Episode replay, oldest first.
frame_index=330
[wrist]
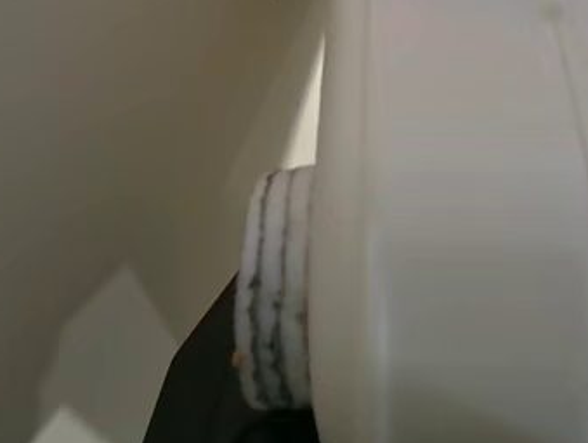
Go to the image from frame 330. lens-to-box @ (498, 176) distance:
0.053 m.
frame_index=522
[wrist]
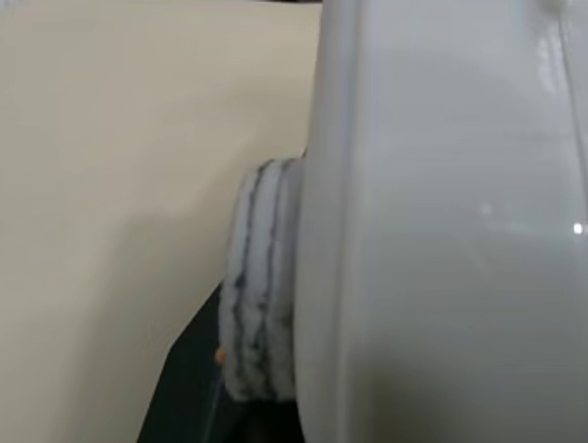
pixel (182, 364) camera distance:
0.072 m.
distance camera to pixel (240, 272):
0.065 m.
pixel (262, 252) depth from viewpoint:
0.064 m.
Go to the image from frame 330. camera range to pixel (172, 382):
0.072 m.
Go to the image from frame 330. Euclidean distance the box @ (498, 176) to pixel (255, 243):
0.023 m.
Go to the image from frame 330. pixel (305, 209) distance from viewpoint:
0.064 m.
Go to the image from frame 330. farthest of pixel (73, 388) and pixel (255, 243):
Pixel (73, 388).
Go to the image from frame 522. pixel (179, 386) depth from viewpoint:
0.070 m.
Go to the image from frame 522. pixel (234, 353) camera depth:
0.064 m.
